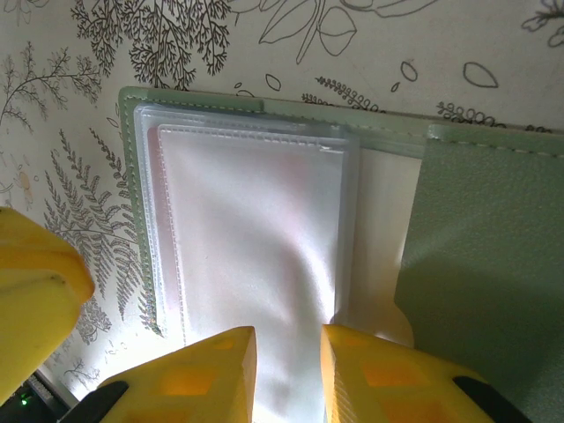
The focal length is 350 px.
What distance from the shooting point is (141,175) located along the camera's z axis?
11.7 cm

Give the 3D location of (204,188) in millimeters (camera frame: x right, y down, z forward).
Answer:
(-23, -7, 99)

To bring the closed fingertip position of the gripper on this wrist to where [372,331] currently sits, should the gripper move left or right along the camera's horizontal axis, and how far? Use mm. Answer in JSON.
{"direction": "right", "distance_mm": 22}

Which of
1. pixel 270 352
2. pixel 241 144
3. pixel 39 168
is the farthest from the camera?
pixel 39 168

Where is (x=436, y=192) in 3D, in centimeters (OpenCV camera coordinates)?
(3.2, -0.4, 7.2)

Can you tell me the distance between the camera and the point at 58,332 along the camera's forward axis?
0.264 feet

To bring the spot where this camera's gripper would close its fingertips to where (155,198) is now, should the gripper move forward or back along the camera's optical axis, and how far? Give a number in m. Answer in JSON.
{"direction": "forward", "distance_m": 0.023}

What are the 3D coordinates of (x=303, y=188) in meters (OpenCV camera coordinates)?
(0.004, -0.005, 0.082)

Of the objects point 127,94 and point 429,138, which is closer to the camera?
point 429,138

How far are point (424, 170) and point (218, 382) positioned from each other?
0.193ft

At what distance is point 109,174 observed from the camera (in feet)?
0.49

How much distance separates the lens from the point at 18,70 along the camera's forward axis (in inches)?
6.71

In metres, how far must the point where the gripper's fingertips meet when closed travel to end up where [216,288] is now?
0.03

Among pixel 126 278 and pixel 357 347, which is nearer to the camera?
pixel 357 347

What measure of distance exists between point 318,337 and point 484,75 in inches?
2.93

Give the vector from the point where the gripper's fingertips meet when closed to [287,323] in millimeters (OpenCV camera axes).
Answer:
(0, -3, 7)

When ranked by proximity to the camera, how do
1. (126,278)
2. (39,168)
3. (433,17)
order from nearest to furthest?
1. (433,17)
2. (126,278)
3. (39,168)

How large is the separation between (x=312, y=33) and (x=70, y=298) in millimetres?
85

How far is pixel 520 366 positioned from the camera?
7.2cm

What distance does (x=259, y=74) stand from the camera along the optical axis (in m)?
0.09

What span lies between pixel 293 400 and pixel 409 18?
0.11 m

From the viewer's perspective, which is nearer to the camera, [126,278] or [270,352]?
[270,352]

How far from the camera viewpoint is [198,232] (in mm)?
108

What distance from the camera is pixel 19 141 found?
195 mm

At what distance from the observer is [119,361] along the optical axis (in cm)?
20.9

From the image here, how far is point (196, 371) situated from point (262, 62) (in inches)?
2.96

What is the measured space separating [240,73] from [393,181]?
0.169 feet
